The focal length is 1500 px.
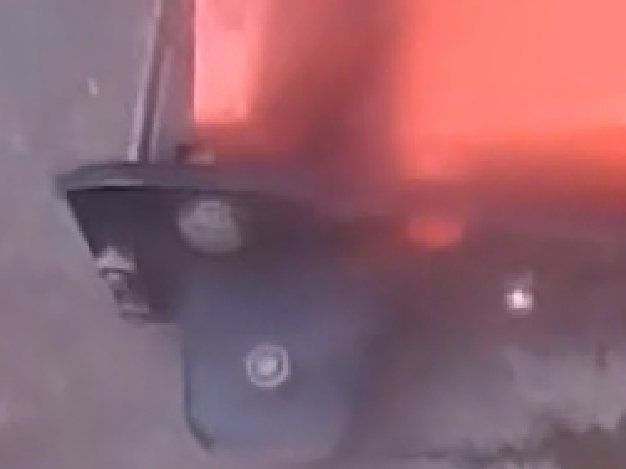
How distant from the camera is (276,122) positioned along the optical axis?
1.888ft

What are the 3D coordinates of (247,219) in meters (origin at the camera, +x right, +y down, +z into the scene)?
(-0.025, -0.006, 0.581)

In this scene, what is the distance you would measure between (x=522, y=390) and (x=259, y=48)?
19.8cm

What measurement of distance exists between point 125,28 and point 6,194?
0.135 metres

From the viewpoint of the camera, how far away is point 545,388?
2.166 feet

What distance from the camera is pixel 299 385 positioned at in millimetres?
594

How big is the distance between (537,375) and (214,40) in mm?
209

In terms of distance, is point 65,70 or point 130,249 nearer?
point 130,249

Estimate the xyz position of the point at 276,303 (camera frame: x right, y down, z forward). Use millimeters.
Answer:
(-14, 28, 596)

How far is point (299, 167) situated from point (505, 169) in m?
0.078

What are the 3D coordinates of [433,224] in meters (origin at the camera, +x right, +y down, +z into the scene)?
(0.046, -0.004, 0.572)

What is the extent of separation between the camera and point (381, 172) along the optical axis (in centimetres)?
57.0

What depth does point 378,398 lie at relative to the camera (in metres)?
0.668

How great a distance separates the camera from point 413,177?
0.569 meters

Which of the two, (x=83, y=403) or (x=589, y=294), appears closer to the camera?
(x=589, y=294)

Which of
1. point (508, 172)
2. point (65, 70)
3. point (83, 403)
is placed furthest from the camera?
point (65, 70)

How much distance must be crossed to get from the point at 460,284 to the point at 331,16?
4.58 inches

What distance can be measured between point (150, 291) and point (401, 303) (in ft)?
0.355

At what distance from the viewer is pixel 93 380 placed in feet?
2.346

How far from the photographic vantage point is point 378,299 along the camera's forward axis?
1.972 feet

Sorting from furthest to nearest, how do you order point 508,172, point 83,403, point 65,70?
point 65,70, point 83,403, point 508,172

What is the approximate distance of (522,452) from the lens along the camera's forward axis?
25.67 inches

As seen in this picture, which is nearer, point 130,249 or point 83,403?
point 130,249
